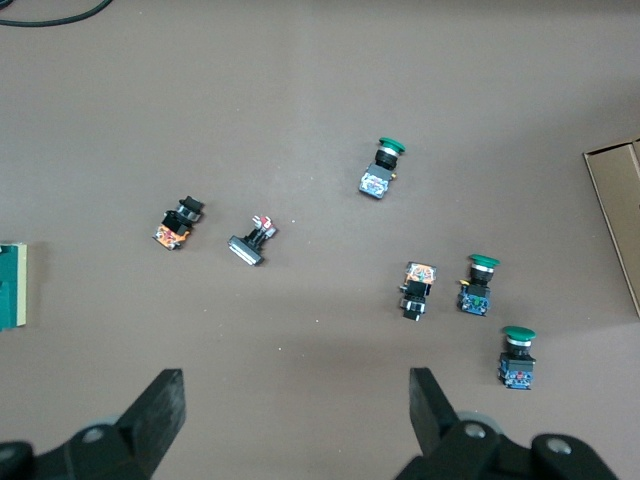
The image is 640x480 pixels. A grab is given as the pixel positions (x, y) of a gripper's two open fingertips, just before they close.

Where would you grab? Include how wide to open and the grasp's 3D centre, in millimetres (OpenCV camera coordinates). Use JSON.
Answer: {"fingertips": [[363, 161], [401, 178]], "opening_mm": 58, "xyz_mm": [83, -99, 538]}

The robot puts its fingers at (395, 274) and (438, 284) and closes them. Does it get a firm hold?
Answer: Yes

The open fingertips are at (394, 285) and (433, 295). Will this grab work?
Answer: Yes

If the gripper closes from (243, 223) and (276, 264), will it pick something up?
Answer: Yes

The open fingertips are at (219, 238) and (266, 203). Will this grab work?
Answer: No

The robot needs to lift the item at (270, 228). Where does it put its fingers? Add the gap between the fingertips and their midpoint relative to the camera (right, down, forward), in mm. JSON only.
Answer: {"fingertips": [[235, 260], [283, 225]], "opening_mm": 84, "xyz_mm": [-89, 2, 547]}

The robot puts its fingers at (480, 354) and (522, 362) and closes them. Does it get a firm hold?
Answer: No

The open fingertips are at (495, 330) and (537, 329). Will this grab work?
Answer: Yes

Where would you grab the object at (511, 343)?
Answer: [[490, 350], [540, 361]]

